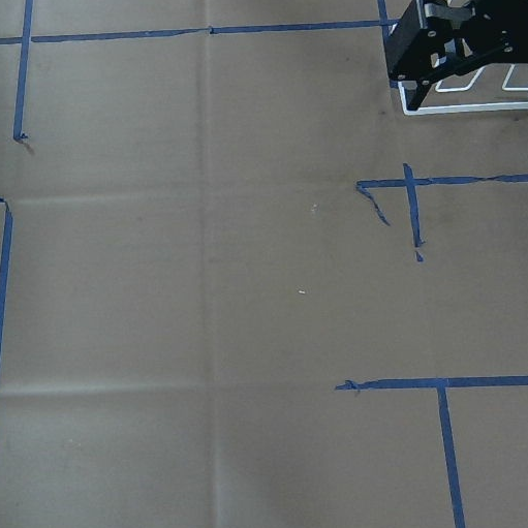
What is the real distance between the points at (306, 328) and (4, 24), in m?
0.582
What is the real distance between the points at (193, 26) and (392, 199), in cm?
35.8
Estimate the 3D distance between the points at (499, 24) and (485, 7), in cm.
1.4
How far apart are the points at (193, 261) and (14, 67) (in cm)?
37.4
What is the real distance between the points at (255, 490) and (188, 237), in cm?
29.0
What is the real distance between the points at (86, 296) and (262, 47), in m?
0.406
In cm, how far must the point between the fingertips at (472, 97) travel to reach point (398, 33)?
11.1
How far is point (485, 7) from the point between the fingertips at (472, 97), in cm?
12.2
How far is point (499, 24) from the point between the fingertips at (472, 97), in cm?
12.3
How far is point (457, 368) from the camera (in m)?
0.779
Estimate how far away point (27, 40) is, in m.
0.994
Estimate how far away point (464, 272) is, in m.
0.828
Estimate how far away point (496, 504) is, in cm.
72.4
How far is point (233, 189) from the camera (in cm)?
88.0
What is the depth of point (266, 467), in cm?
74.6
